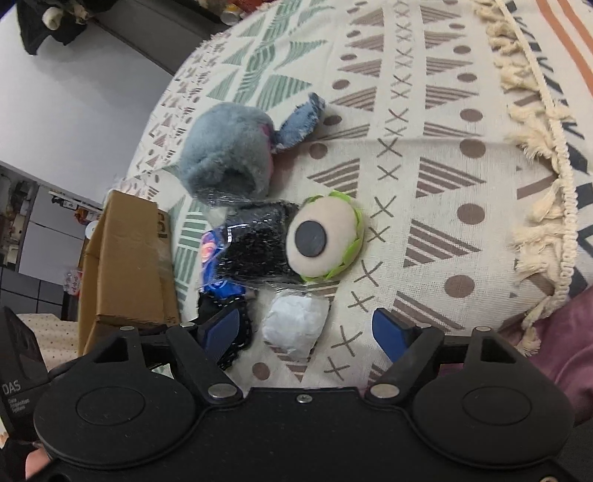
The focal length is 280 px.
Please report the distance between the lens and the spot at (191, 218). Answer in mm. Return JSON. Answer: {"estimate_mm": 322}
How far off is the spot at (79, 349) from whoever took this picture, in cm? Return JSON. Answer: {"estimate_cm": 26.1}
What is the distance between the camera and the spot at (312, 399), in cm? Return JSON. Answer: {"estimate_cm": 5.5}
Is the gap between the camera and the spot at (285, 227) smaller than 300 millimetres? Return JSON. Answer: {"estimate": true}
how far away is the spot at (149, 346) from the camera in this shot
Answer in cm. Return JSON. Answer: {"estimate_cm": 7.7}
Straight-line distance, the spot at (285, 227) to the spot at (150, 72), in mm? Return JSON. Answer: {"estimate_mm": 1744}
